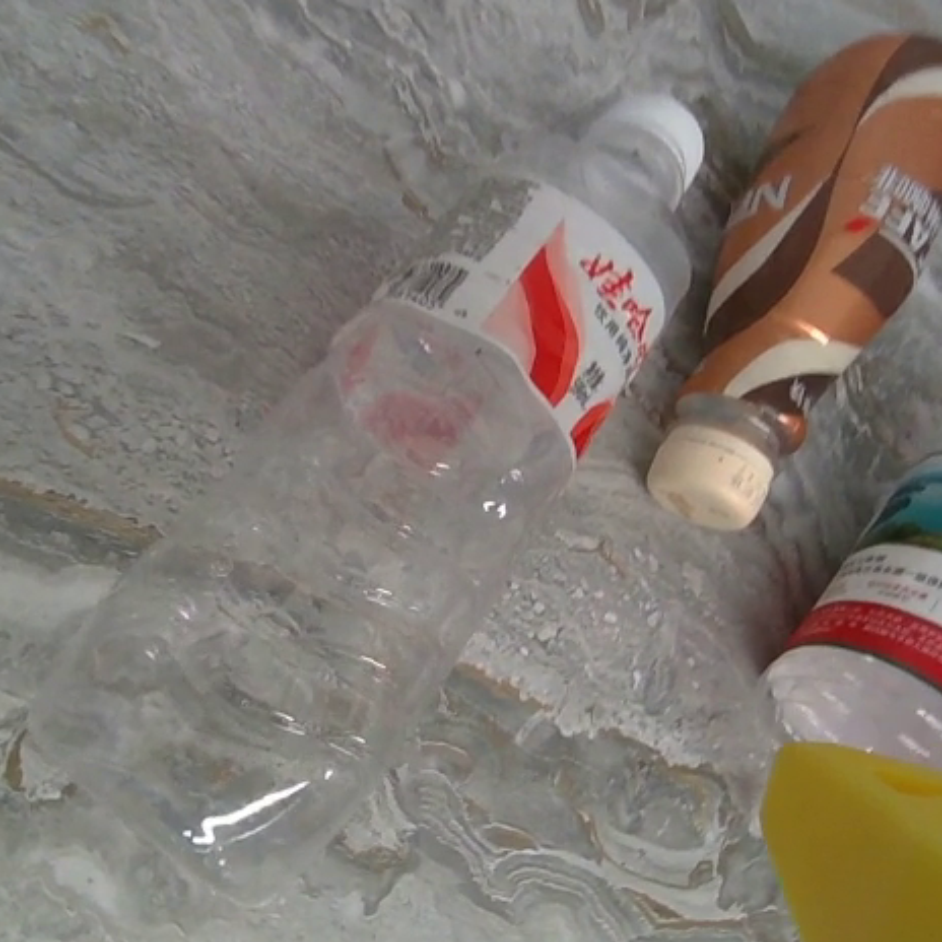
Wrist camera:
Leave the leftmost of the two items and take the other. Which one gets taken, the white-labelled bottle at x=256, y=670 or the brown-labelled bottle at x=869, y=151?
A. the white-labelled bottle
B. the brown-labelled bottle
B
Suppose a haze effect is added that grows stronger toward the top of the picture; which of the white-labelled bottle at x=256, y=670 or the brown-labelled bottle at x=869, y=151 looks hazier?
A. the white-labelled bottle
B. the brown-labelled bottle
B
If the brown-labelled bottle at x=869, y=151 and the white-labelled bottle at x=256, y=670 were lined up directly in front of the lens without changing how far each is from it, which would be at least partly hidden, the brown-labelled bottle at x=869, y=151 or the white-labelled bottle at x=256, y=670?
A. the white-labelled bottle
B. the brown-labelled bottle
B
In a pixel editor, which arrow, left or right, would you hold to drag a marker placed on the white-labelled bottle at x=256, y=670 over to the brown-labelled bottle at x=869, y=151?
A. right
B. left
A
